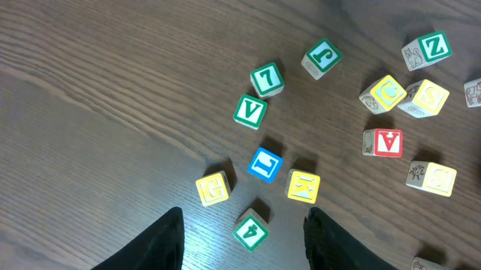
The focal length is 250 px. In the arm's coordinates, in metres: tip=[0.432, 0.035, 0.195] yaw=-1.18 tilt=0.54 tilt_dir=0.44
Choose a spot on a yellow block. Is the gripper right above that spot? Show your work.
Yellow block: pixel (213, 184)
Where the gripper would land: (246, 176)
Offset right in the picture: about -0.035 m
Offset up in the picture: about -0.007 m
Picture right, in the arm's axes = (cos(yaw), sin(yaw)) = (cos(-1.18), sin(-1.18)) = (0.381, -0.925)
Picture up, in the arm's axes = (-sin(yaw), cos(yaw)) = (0.925, 0.381)
Move = offset right * picture right + offset up * picture up = -0.035 * (0.381, -0.925) + (-0.007) * (0.925, 0.381) = (-0.020, 0.030) m
Target = tip + move = (0.432, 0.035) + (-0.020, 0.030) = (0.412, 0.065) m
Distance to move = sqrt((-0.020)^2 + 0.030^2) = 0.036 m
Lined up (within 0.02 m)? 0.036 >= 0.02, so no
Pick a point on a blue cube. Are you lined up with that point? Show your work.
Blue cube: pixel (266, 163)
Where the gripper would land: (246, 176)
Offset right in the picture: about 0.022 m
Offset up in the picture: about 0.016 m
Picture right, in the arm's axes = (cos(yaw), sin(yaw)) = (cos(-1.18), sin(-1.18)) = (0.381, -0.925)
Picture up, in the arm's axes = (-sin(yaw), cos(yaw)) = (0.925, 0.381)
Move = offset right * picture right + offset up * picture up = 0.022 * (0.381, -0.925) + 0.016 * (0.925, 0.381) = (0.023, -0.014) m
Target = tip + move = (0.432, 0.035) + (0.023, -0.014) = (0.455, 0.021) m
Distance to move = sqrt(0.023^2 + (-0.014)^2) = 0.027 m
Lined up (within 0.02 m)? 0.027 >= 0.02, so no
